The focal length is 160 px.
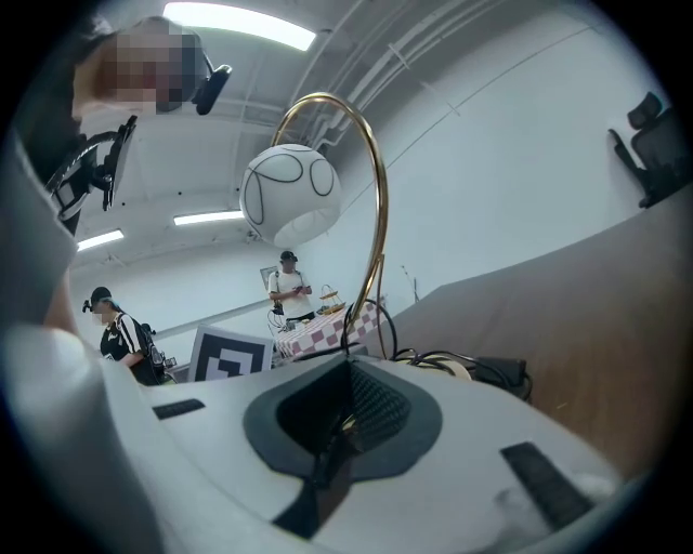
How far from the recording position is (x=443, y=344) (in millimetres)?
249

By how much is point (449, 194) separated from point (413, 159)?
0.590 metres

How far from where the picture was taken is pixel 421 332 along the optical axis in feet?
1.124

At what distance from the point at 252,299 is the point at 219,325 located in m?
0.937

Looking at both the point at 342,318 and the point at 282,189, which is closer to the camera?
the point at 282,189

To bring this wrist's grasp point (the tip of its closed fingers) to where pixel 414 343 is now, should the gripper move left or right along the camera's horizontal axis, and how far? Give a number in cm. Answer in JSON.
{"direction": "right", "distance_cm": 14.7}

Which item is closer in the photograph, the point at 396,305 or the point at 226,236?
the point at 396,305

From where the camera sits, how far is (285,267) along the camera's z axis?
218.4 centimetres

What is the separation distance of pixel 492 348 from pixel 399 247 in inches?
76.36

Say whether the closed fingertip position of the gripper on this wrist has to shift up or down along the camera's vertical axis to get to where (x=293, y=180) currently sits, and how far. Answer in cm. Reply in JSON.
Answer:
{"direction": "up", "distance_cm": 14.1}

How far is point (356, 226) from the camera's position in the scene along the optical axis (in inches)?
95.14

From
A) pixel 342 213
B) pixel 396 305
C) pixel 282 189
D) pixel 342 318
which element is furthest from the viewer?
pixel 342 213

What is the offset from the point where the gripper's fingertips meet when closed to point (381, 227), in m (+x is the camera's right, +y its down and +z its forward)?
(0.031, -0.086, 0.003)

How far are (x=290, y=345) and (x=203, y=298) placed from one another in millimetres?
3270

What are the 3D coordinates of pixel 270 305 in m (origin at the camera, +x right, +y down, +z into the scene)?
(-1.843, 0.752, 3.644)

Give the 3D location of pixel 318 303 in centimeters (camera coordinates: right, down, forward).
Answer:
(-66.0, 68.4, 373.1)

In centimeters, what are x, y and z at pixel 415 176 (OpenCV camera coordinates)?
(76.6, -109.9, 159.1)

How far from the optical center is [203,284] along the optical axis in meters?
2.818

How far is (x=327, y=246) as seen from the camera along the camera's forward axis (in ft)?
10.019

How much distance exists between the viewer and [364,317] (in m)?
1.264

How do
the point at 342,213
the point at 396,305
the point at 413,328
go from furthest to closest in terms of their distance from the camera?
the point at 342,213
the point at 396,305
the point at 413,328

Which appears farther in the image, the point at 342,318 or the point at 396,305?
the point at 396,305

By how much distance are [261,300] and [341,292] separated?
197.4cm

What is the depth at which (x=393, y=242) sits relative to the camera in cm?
203.4

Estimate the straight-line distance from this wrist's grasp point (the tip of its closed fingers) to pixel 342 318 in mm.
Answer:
1074

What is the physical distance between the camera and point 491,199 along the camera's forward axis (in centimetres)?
112.5

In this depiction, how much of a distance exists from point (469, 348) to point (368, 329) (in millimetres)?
1112
